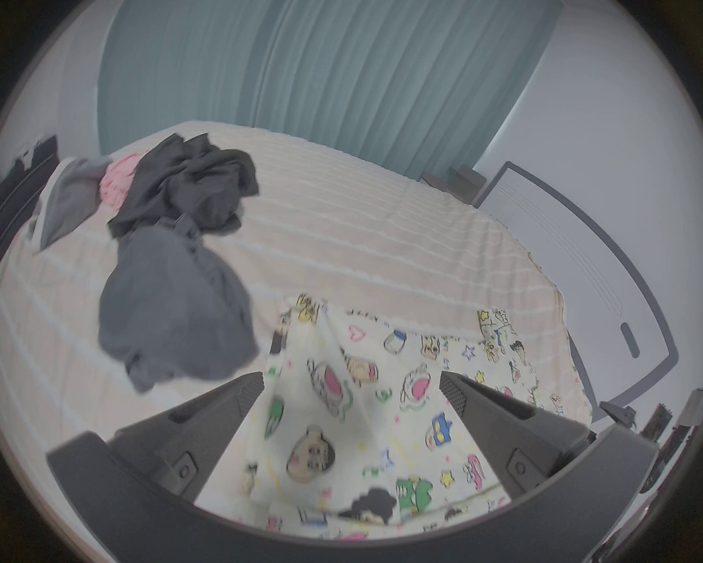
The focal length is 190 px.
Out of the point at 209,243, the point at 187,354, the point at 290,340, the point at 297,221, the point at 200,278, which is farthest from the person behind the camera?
the point at 297,221

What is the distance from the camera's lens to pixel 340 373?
17.6 centimetres

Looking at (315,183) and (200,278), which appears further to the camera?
(315,183)

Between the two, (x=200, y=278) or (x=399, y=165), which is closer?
(x=200, y=278)

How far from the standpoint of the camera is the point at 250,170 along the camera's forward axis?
33.8 centimetres

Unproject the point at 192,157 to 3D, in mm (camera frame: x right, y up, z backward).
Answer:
(-285, 224, -239)

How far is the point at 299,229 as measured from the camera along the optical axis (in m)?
0.35

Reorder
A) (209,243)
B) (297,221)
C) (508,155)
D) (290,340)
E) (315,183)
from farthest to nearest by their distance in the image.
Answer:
1. (508,155)
2. (315,183)
3. (297,221)
4. (209,243)
5. (290,340)

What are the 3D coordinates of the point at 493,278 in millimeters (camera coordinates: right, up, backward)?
(454, 13, -517)

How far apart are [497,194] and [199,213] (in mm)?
1553

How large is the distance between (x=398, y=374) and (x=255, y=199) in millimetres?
421

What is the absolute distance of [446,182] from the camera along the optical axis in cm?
142.5

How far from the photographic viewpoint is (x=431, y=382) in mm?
220

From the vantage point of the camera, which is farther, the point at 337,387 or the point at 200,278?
the point at 337,387

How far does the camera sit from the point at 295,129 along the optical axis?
104.7 cm

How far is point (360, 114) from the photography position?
1.01 metres

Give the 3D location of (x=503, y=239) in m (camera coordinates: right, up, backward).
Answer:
(0.629, 0.176, -0.640)

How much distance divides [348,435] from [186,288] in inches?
7.65

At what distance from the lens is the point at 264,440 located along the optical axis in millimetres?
128

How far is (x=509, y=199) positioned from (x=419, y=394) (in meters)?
1.37

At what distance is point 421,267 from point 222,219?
0.40 metres

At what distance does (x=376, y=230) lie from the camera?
1.453 feet
